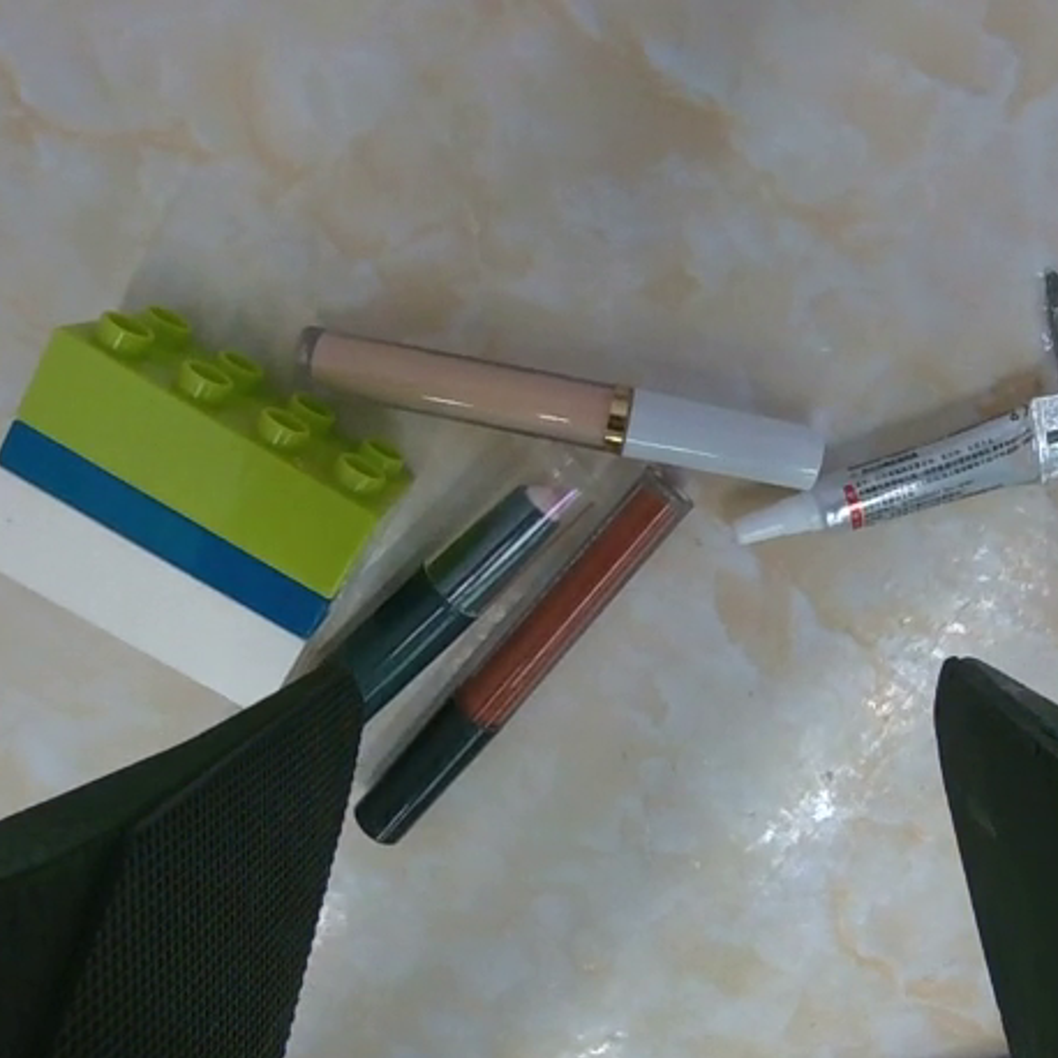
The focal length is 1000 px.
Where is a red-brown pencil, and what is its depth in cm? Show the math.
Location: (541, 647)
Endpoints: (368, 834), (673, 488)
Apparent span = √((673 - 368)² + (834 - 488)²) = 461 px
True span ≈ 10.3 cm
Depth = focal length × true span / apparent span = 1000 × 10.3 / 461 = 22.3 cm
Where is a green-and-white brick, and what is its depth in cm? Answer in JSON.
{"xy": [172, 497], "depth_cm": 17.9}
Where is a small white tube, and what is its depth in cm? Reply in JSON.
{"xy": [911, 474], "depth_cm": 20.0}
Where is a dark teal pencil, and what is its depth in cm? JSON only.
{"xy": [449, 597], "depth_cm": 20.4}
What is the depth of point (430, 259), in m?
0.198
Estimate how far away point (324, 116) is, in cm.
19.0
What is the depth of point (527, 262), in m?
0.198
